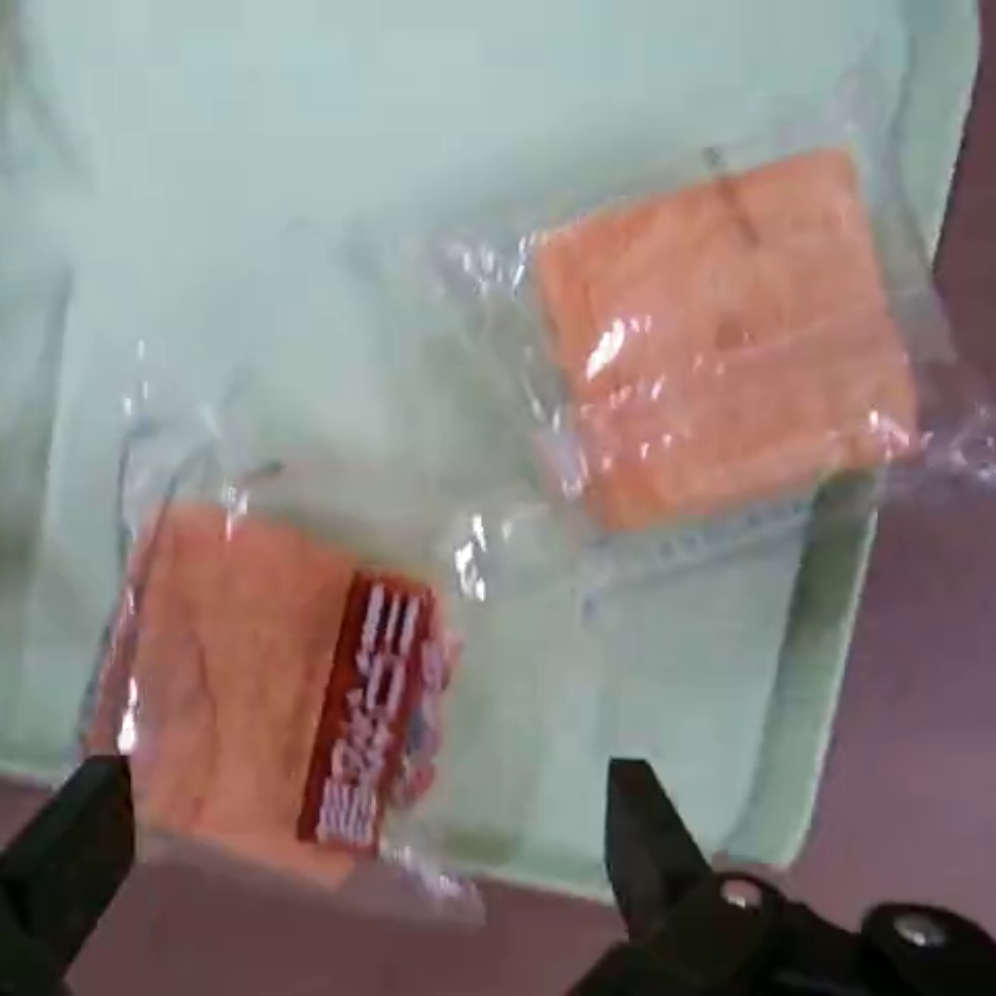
jaw tip to the red label seen at (374, 694) distance: 22 millimetres
